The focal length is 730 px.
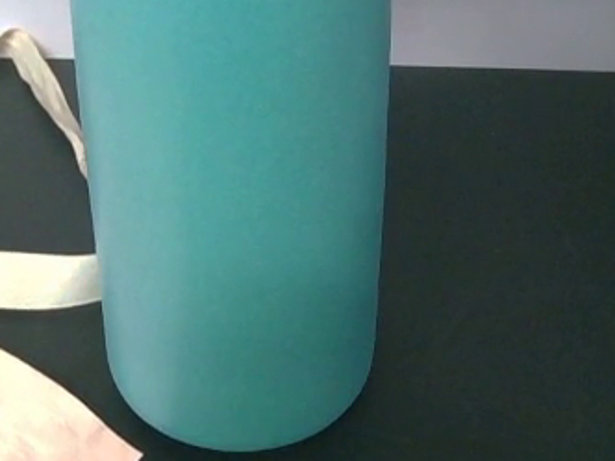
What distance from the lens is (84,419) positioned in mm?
248

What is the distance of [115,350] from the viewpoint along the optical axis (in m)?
0.243

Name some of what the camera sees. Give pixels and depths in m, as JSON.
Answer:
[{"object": "black table", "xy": [521, 330], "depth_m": 0.300}, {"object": "plain teal cylinder vase", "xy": [234, 106], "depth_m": 0.169}]

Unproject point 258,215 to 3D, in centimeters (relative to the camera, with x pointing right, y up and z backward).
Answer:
(-1.3, 0.4, -18.6)

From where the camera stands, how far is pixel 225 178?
0.180m

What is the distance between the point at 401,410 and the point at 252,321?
3.38 inches

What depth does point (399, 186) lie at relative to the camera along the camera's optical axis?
380 mm

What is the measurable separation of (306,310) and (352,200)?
0.035 metres

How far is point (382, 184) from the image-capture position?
8.41 inches

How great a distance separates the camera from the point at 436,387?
274 mm

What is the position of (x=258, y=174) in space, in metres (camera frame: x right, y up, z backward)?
(-0.012, 0.014, -0.179)

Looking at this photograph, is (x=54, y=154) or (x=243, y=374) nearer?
(x=243, y=374)

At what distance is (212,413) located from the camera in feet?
0.748

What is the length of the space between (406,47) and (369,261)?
0.993ft

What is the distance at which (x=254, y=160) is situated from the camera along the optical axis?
176mm

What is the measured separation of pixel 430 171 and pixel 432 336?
124 millimetres

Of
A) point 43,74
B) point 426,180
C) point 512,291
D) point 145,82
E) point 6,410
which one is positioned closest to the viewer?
point 145,82

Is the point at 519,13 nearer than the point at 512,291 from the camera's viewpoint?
No
